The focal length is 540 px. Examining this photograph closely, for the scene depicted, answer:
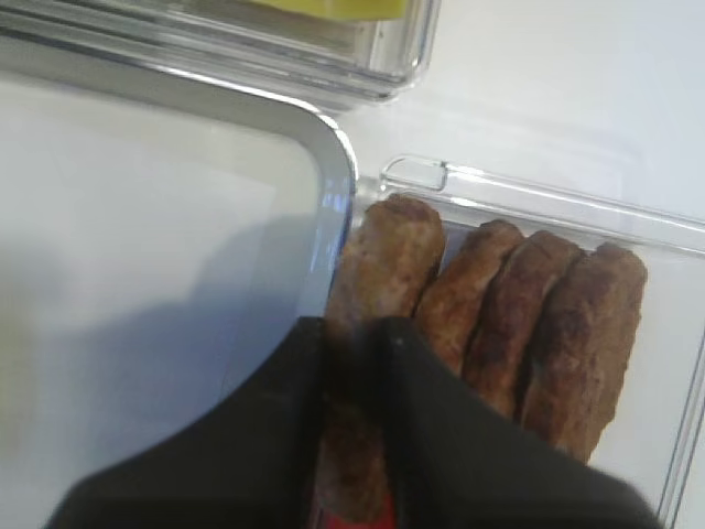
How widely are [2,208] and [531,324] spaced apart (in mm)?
192

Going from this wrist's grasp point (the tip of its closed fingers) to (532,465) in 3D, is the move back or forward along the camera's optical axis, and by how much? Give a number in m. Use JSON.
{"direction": "back", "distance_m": 0.060}

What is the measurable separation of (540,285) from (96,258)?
16.2cm

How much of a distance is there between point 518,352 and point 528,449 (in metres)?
0.106

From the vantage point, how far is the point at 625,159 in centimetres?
23.7

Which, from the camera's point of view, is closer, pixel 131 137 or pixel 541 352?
pixel 541 352

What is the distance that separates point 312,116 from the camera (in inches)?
7.61

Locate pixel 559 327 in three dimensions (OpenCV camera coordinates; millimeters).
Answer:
(63, 25, 168)

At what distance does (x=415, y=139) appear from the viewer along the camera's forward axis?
0.729 feet

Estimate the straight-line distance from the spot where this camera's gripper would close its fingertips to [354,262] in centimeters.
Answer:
2.2

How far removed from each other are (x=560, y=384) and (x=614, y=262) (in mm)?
48

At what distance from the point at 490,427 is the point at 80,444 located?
0.194m

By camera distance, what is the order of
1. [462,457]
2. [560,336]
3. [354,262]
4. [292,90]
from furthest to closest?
1. [292,90]
2. [560,336]
3. [354,262]
4. [462,457]

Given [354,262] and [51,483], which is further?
[51,483]

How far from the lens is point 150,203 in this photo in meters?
0.208

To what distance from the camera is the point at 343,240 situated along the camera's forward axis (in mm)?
210

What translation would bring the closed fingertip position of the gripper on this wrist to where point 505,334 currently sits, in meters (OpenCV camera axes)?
(0.047, 0.002, 0.046)

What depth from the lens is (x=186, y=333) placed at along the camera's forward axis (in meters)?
0.214

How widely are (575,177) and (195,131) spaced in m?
0.160

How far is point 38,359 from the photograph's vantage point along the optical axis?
0.679ft

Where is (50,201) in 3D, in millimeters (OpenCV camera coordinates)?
(-114, -17, 202)

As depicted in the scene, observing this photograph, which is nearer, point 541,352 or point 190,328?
point 541,352

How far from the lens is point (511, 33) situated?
224 mm

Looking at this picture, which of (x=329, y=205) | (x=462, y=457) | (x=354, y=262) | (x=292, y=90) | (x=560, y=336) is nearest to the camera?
(x=462, y=457)

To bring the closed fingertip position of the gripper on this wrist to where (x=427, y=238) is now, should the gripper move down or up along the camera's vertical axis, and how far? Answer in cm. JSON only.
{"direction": "up", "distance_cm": 2.7}

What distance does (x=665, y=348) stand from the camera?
24.7 cm

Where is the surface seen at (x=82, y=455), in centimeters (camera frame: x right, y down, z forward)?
(-10.7, 8.1, 21.2)
